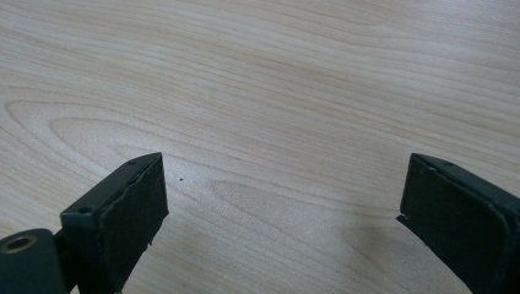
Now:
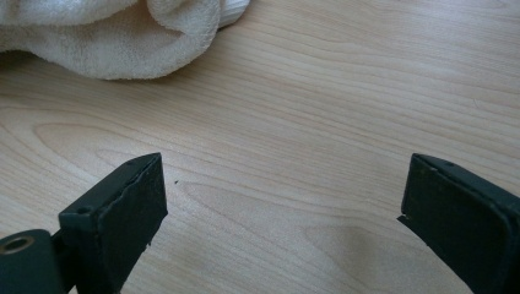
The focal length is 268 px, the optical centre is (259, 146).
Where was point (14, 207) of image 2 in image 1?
[35, 207]
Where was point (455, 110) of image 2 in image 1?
[499, 99]
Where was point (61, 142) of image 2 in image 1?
[79, 138]
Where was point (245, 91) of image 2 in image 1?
[270, 80]
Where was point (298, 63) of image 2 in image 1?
[325, 48]
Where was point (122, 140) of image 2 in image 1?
[142, 135]
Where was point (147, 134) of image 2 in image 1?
[169, 128]
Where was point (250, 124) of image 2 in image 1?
[278, 116]
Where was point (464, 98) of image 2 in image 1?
[508, 85]
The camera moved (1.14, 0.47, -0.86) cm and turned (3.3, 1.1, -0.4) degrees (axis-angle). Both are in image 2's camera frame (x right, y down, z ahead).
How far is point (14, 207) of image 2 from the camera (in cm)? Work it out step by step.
Same point in image 1: (35, 207)
Lens distortion: small
Without the rotation = (35, 207) rotated by (-3.3, -1.1, 0.4) degrees = (22, 223)
Disparity in y = 223 - 207 = 16 px
Pixels from centre = 223 - 146 = 77 px
Depth = (focal length * move down - pixels from centre * move ahead) / disparity = (268 * 0.47 - 77 * (-0.86)) / 16 = (125.96 - (-66.22)) / 16 = 192.18 / 16 = 12.0 cm
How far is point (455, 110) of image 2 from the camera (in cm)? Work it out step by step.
Same point in image 1: (499, 99)
Lens distortion: small
Without the rotation = (499, 99) rotated by (-3.3, -1.1, 0.4) degrees = (488, 117)
Disparity in x = 488 - 455 = 33 px
Pixels from centre = 488 - 259 = 229 px
Depth = (focal length * move right - pixels from centre * move ahead) / disparity = (268 * 1.14 - 229 * (-0.86)) / 33 = (305.52 - (-196.94)) / 33 = 502.46 / 33 = 15.2 cm
